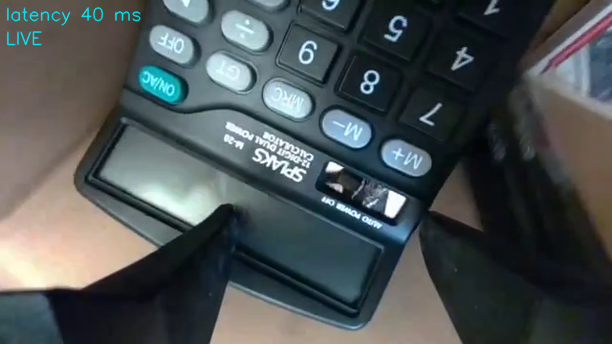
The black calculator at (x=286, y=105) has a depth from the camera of 4 inches.
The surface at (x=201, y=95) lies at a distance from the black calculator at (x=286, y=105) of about 1 inch.
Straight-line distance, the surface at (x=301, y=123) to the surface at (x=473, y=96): 2 inches.
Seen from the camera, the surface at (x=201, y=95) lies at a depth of 4 inches.
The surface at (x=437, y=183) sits 4 inches from the camera.
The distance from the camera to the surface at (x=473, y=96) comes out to 4 inches.
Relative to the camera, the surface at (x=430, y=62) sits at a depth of 3 inches.
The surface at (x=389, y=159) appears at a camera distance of 4 inches.
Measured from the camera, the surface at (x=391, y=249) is 4 inches away.
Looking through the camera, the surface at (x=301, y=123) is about 4 inches away.
